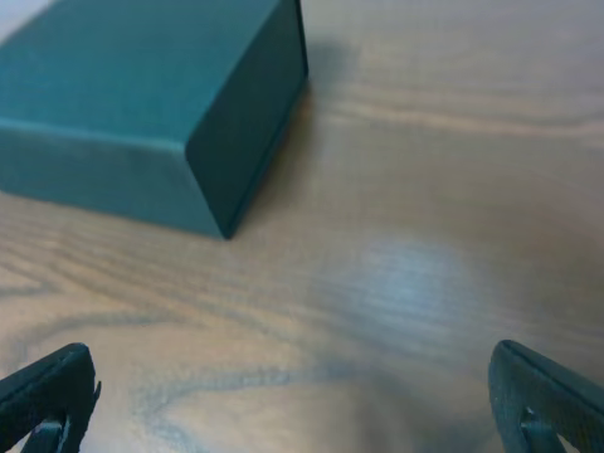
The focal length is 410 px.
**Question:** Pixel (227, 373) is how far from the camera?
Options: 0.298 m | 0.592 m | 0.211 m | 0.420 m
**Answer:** 0.211 m

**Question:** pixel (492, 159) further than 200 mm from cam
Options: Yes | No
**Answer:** Yes

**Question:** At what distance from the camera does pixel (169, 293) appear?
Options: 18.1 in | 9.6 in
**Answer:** 9.6 in

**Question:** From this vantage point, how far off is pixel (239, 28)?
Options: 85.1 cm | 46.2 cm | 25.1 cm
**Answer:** 25.1 cm

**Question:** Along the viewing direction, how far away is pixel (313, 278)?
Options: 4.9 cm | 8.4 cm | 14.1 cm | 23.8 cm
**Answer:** 23.8 cm

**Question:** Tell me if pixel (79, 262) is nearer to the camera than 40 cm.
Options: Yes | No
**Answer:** Yes

